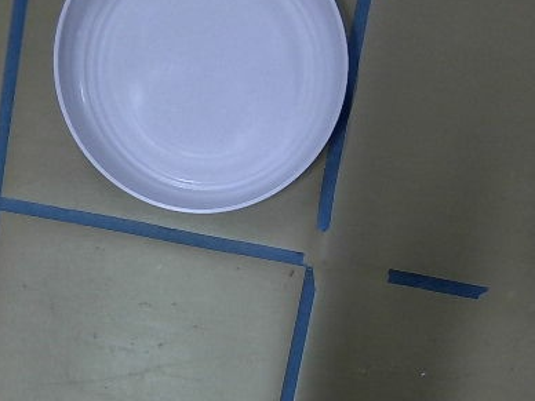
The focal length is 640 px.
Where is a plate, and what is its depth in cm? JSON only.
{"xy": [200, 55], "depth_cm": 45.2}
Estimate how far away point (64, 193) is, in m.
0.469
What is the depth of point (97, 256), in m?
0.474
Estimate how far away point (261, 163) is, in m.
0.454
